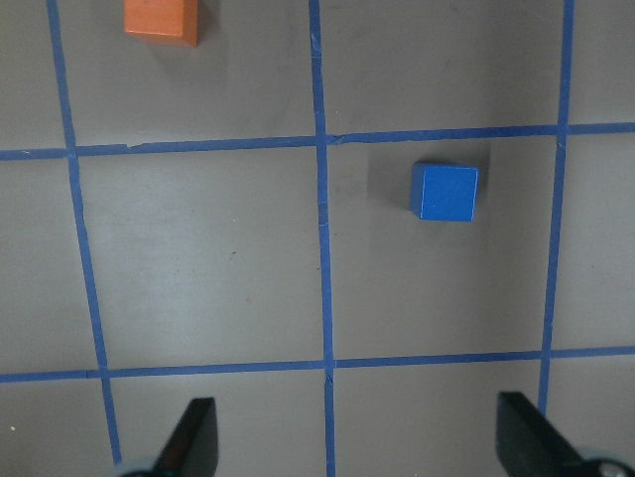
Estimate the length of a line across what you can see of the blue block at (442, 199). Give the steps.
True size ≈ 4.9 cm
Edge pixels: (441, 220), (445, 165)
Size in the image = √((445 - 441)² + (220 - 165)²) = 55 px
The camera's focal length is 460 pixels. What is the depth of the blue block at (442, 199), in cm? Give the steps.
Depth = focal length · true size / size in the image = 460 · 4.9 / 55 = 41.0 cm
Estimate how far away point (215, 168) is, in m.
0.456
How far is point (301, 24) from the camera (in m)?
0.429
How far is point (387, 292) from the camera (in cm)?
48.6
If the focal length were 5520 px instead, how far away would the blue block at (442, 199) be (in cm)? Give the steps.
Depth = focal length · true size / size in the image = 5520 · 4.9 / 55 = 491.8 cm
